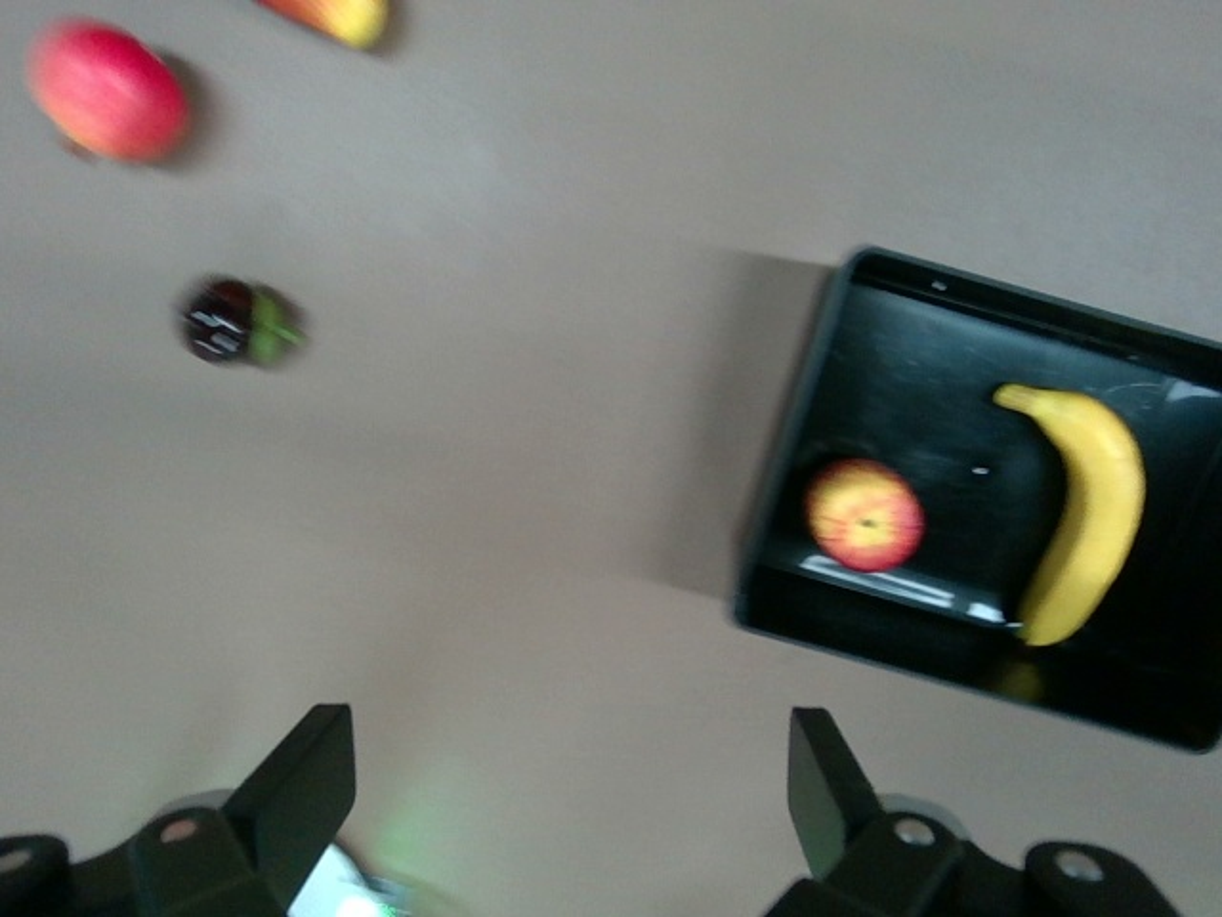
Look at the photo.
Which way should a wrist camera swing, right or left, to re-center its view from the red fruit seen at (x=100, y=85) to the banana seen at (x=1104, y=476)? right
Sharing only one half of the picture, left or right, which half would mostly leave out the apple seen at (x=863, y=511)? left
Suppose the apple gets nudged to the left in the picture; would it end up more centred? yes
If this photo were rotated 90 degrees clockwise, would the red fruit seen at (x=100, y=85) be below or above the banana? above
